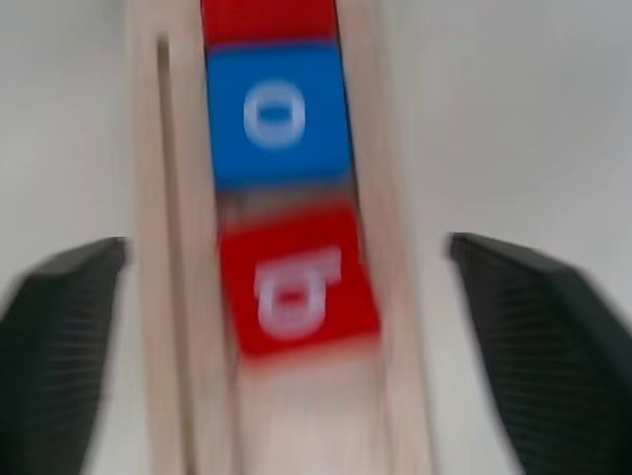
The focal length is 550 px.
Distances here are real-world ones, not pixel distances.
need distance point x=407, y=378 to point x=184, y=431

49 millimetres

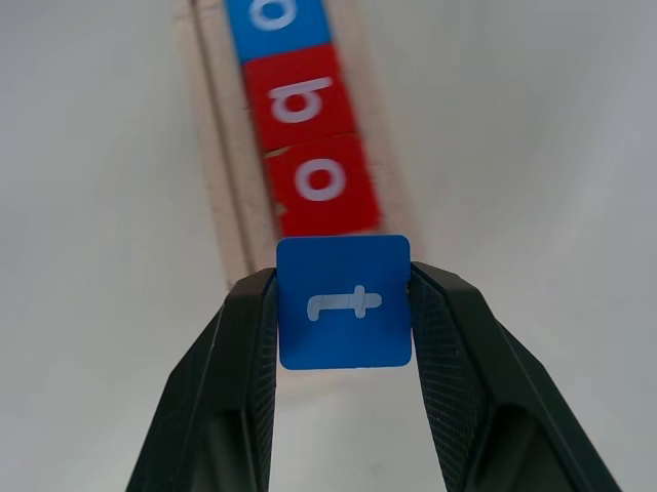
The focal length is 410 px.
need distance point x=242, y=153 to point x=326, y=325

60 millimetres

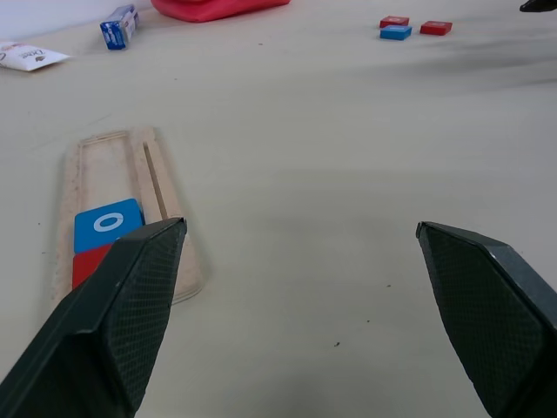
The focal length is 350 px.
need distance point x=513, y=273 to point x=110, y=266

80 millimetres

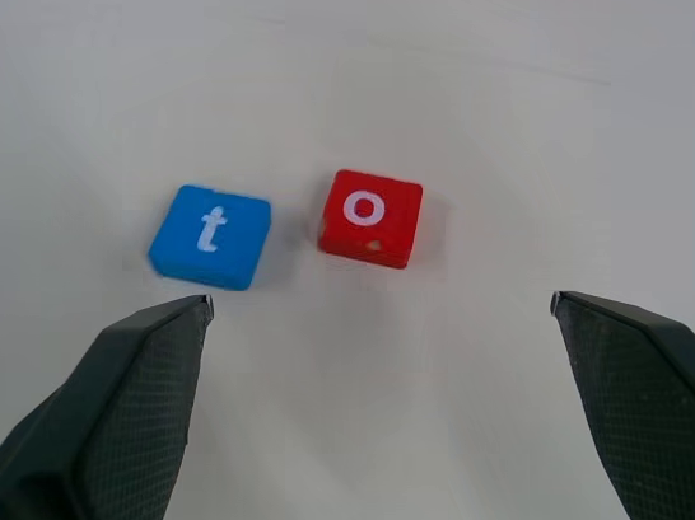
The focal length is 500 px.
need distance point x=289, y=164 to point x=367, y=284

56 millimetres

